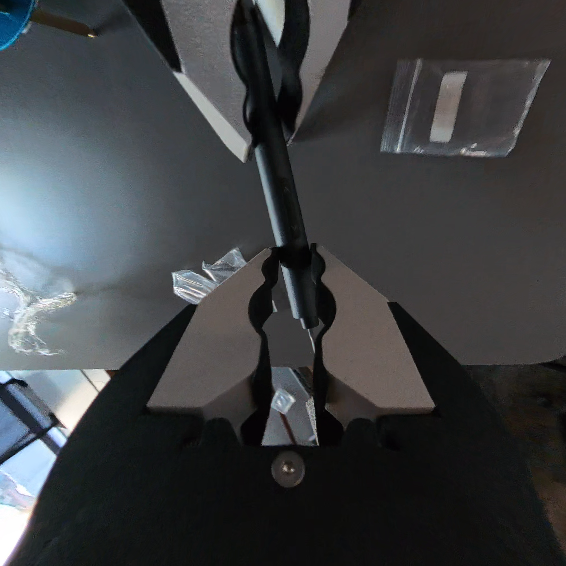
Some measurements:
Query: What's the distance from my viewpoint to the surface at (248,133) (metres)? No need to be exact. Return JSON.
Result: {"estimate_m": 0.13}
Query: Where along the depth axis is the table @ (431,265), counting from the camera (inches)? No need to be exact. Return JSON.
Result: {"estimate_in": 7}
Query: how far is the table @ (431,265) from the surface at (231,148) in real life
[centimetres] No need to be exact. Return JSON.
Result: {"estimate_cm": 14}
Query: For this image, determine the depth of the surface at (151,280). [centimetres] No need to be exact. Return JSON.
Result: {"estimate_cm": 26}
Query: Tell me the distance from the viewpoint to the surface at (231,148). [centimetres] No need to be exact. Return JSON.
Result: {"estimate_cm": 14}
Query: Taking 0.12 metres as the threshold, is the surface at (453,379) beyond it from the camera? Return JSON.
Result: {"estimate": false}
